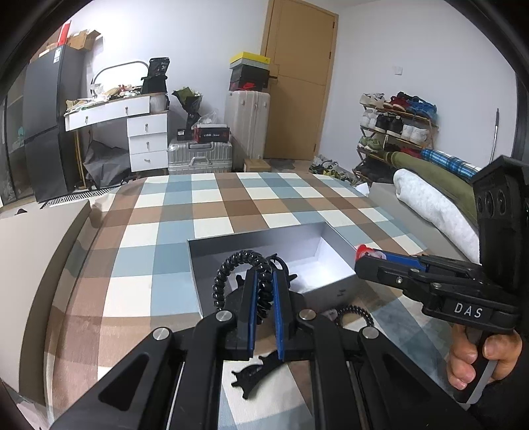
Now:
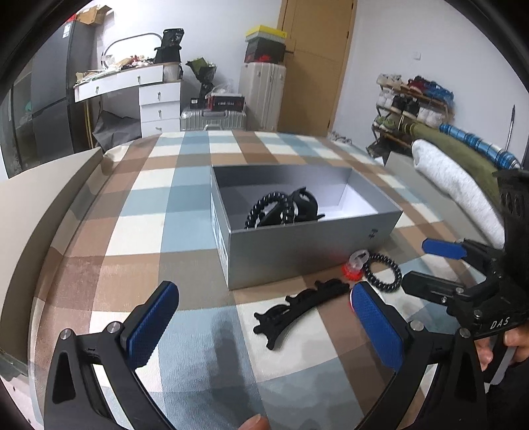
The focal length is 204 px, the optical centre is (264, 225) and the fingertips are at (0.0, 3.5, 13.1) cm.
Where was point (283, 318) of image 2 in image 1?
[257, 374]
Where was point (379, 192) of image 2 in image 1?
[351, 248]
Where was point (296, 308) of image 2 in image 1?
[268, 365]
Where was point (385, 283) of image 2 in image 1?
[355, 331]
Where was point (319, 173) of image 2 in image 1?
[292, 232]
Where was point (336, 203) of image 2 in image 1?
[312, 254]
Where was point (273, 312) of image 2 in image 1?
[247, 370]
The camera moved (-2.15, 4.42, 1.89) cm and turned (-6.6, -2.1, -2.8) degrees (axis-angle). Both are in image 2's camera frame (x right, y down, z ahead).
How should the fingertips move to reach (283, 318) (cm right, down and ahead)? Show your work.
Match in image 1: (257, 374)
Lens distortion: too large to triangulate
Depth by eye ≈ 13.6 cm
Right of the camera ≈ 1.4 cm
Down from the camera ≈ 6.7 cm
Offset = (right, down, depth) − fingertips = (1.4, 6.7, 13.6) − (0.0, 3.5, 13.1) = (1.4, 3.2, 0.5) cm
Between the fingers? no
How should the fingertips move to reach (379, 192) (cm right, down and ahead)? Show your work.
Match in image 1: (351, 248)
Lens distortion: too large to triangulate
Depth by eye ≈ 21.0 cm
Right of the camera ≈ 13.5 cm
Down from the camera ≈ -3.9 cm
Offset = (right, down, depth) − fingertips = (13.5, -3.9, 21.0) − (0.0, 3.5, 13.1) = (13.5, -7.4, 7.9) cm
Between the fingers? no
